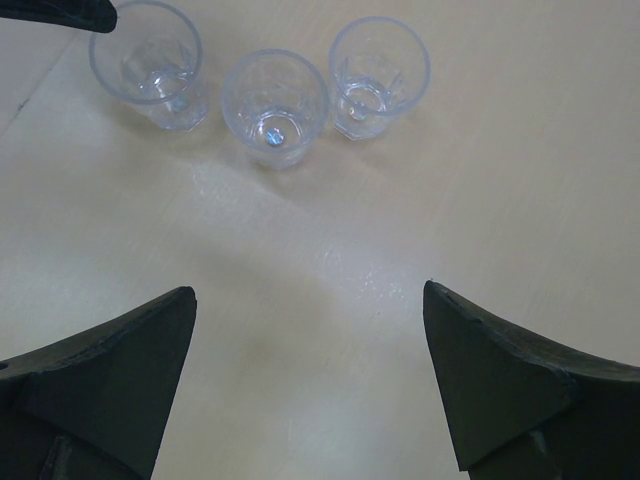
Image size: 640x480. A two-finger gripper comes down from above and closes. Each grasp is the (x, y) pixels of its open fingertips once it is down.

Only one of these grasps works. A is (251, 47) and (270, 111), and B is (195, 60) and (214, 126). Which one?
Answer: A

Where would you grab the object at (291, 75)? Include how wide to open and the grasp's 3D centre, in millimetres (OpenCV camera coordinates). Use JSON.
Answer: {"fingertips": [[259, 42], [282, 115]], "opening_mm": 53, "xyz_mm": [-34, -110, 264]}

